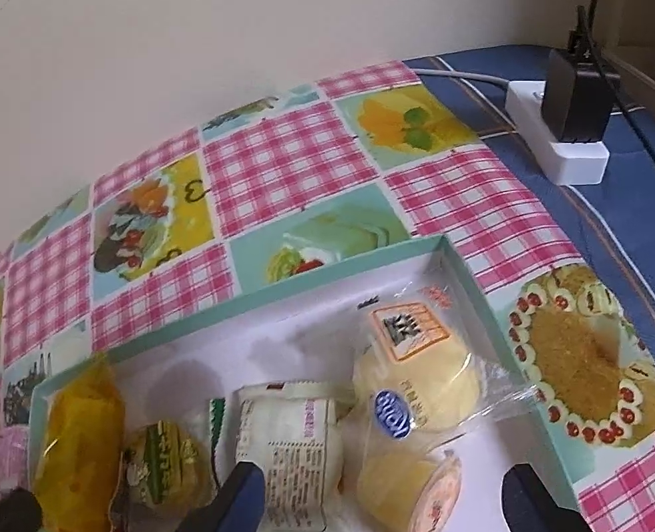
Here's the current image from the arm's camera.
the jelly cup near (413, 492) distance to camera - 13.6 centimeters
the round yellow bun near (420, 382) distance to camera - 14.8 centimeters
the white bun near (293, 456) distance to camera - 17.4 centimeters
